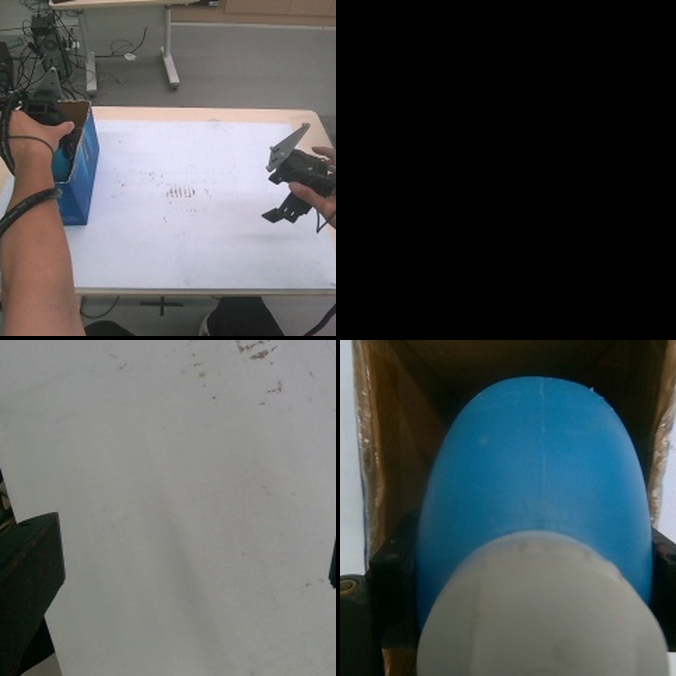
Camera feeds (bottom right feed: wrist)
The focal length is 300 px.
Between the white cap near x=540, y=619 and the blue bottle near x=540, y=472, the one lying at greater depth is the blue bottle.
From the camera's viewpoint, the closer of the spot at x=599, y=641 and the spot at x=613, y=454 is the spot at x=599, y=641.
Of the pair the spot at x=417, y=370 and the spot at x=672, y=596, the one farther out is the spot at x=417, y=370.
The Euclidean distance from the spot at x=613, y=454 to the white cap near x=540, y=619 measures 2 inches.
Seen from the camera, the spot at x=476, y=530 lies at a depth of 3 inches.
